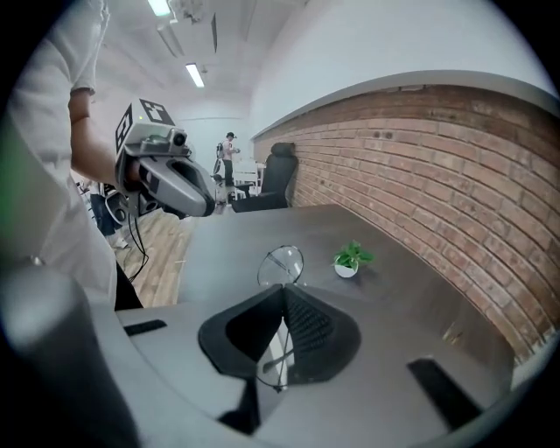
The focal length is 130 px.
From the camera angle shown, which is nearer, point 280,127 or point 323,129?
point 323,129

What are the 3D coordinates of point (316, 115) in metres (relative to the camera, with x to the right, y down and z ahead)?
(0.274, -0.877, 0.938)

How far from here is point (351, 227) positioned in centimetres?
57.5

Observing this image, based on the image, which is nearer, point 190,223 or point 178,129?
point 178,129

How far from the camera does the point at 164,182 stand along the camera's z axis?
0.106 m

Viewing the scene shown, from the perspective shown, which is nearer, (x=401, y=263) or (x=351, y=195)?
(x=401, y=263)

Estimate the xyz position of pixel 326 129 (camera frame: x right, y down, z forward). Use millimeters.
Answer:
(322, -671, 858)

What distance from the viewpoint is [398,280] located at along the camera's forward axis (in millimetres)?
305

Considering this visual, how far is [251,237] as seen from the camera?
0.462m

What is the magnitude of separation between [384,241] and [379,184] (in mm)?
287

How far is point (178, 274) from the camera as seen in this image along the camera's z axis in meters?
1.070

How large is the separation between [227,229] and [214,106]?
516.9cm

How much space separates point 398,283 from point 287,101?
163.2 cm

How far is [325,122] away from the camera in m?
0.848

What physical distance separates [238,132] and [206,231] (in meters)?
4.783

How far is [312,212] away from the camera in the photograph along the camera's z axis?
2.284 ft

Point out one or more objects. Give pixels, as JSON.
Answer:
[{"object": "thin-framed glasses", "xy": [281, 266]}]

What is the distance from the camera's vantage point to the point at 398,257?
39.5cm
